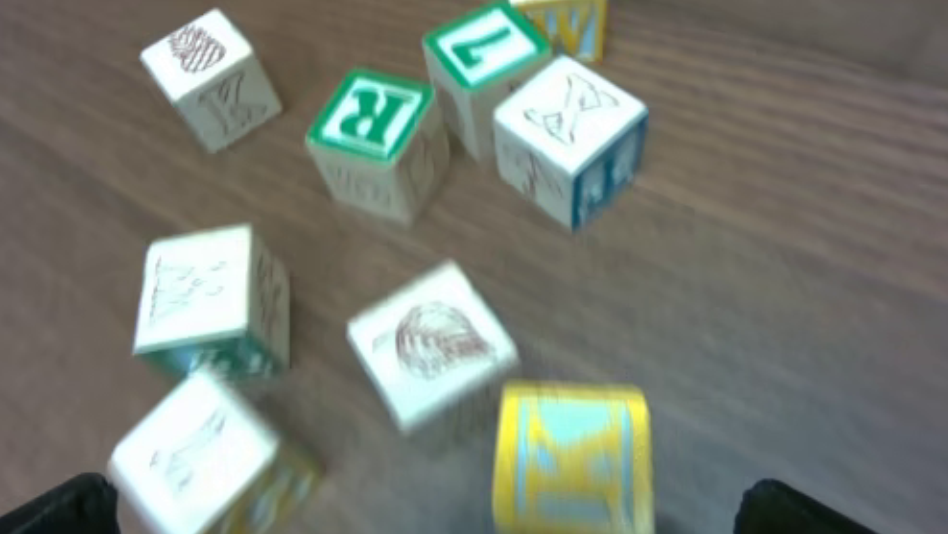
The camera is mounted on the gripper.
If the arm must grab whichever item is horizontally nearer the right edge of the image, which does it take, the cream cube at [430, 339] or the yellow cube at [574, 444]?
the yellow cube
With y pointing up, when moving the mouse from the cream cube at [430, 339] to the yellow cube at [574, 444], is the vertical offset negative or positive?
negative
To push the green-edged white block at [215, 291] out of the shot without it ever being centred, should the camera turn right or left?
right
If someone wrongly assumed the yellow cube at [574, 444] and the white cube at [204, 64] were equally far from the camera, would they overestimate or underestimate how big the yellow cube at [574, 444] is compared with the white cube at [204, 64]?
overestimate
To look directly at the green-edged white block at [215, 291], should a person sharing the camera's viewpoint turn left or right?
left
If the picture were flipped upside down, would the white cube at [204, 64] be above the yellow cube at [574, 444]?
no
